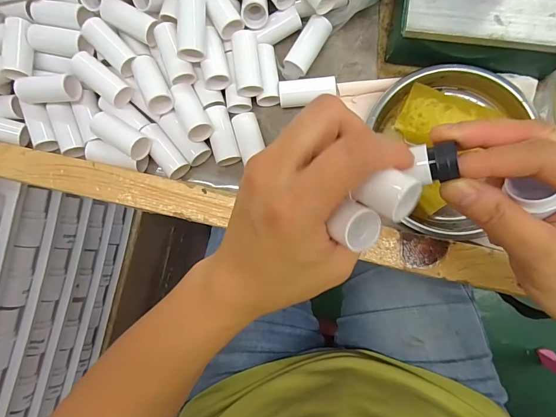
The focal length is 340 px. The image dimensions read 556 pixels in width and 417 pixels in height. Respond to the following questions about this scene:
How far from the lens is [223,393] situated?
14.52 inches

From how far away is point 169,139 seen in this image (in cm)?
28.5

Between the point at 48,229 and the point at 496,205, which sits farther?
the point at 48,229

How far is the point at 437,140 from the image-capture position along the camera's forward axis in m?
0.175

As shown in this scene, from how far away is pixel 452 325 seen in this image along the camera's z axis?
0.364m

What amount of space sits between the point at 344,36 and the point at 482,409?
371mm

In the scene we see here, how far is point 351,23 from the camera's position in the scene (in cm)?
29.3

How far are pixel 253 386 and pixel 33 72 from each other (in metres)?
0.354

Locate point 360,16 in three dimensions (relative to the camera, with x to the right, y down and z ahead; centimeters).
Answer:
(7.1, -16.6, 29.3)

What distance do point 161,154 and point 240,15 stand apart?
0.416 feet

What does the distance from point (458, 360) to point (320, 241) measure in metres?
0.286

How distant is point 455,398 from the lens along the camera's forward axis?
0.336 m

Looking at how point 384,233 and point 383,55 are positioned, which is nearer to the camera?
point 384,233

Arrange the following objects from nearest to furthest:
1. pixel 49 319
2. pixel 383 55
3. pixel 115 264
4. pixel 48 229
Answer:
pixel 383 55 → pixel 48 229 → pixel 49 319 → pixel 115 264

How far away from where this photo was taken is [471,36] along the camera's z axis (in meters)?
0.236

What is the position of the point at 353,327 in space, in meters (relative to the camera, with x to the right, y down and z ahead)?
(0.089, 0.141, 0.414)

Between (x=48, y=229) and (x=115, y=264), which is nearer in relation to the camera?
(x=48, y=229)

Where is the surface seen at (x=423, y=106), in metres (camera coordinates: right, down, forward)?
(0.114, -0.080, 0.267)

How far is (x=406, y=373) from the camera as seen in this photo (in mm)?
347

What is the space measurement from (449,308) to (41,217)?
425 mm

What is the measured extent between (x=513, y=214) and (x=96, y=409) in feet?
0.880

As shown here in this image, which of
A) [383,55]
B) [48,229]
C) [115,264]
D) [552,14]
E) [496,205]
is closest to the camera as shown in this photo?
[496,205]

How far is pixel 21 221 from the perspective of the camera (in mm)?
321
